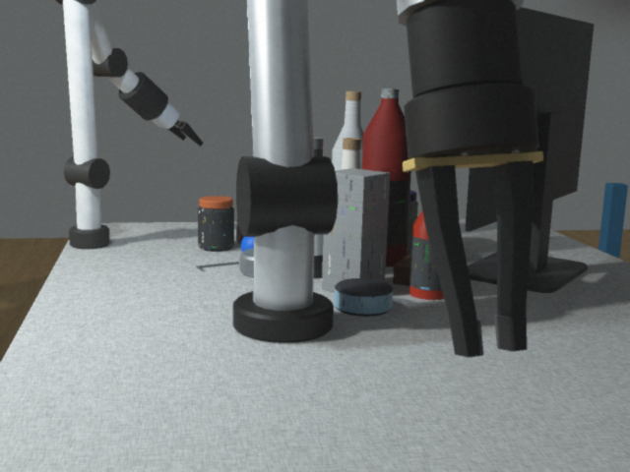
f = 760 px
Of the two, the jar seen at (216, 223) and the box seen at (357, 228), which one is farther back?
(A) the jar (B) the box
A
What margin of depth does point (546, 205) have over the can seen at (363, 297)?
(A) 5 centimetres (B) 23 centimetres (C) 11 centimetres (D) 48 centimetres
B
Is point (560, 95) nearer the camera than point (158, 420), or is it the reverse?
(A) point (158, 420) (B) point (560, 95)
A
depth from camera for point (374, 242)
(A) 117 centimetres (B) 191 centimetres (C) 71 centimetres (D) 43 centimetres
A
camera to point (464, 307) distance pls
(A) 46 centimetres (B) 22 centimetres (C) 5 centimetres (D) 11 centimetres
A
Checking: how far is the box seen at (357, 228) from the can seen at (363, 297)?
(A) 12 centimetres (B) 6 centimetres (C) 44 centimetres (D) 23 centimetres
A
